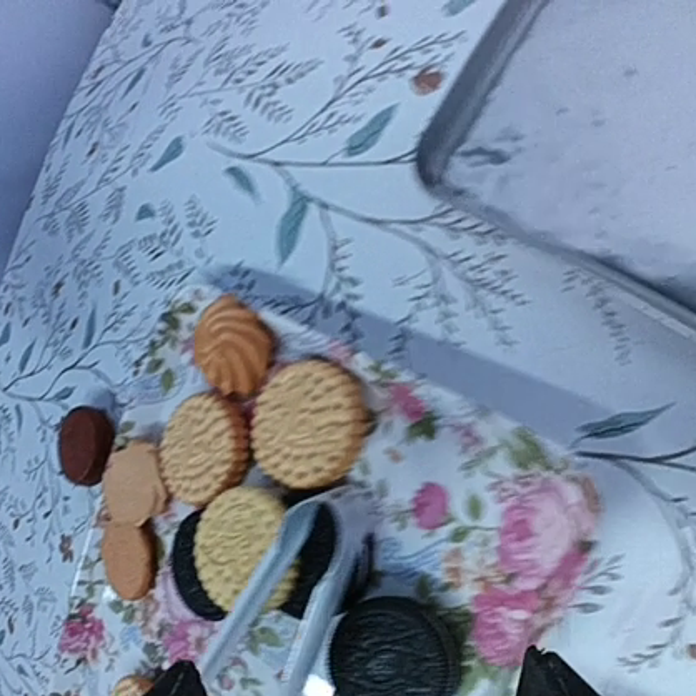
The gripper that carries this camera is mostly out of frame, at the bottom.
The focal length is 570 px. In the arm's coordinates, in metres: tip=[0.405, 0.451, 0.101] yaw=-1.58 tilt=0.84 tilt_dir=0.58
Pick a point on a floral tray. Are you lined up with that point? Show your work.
Floral tray: at (485, 531)
Where the gripper would land if it went straight down: (508, 614)
Gap right in the image ≈ -0.007 m
Gap up in the image ≈ 0.027 m
Image right, in the arm's axes = (cos(yaw), sin(yaw)) = (cos(-1.58), sin(-1.58)) = (-0.009, -1.000)
Image up, in the arm's axes = (-sin(yaw), cos(yaw)) = (1.000, -0.009)
Move = gap right × image right + gap up × image up = -0.007 × (-0.009, -1.000) + 0.027 × (1.000, -0.009) = (0.027, 0.007) m
Goal = tip + move = (0.405, 0.451) + (0.027, 0.007) = (0.432, 0.458) m
Distance to move = √(0.027² + 0.007²) = 0.028 m
Lined up (within 0.02 m)? 0.028 ≥ 0.02, so no
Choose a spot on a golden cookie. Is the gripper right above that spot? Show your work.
Golden cookie: at (308, 432)
Where the gripper would land if it went straight down: (508, 614)
Gap right in the image ≈ -0.067 m
Gap up in the image ≈ 0.063 m
Image right, in the arm's axes = (cos(yaw), sin(yaw)) = (cos(-1.58), sin(-1.58)) = (-0.009, -1.000)
Image up, in the arm's axes = (-sin(yaw), cos(yaw)) = (1.000, -0.009)
Move = gap right × image right + gap up × image up = -0.067 × (-0.009, -1.000) + 0.063 × (1.000, -0.009) = (0.064, 0.066) m
Goal = tip + move = (0.405, 0.451) + (0.064, 0.066) = (0.469, 0.517) m
Distance to move = √(0.064² + 0.066²) = 0.092 m
Lined up (within 0.02 m)? 0.092 ≥ 0.02, so no
